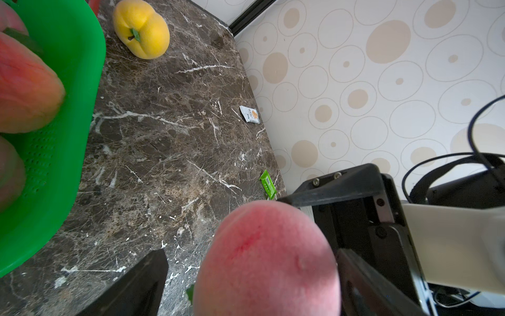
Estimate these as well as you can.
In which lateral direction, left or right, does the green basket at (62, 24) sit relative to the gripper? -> left
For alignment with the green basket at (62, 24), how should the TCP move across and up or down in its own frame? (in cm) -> 19.8 to the left; 12.1 up
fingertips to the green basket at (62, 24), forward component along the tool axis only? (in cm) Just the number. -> 16.3
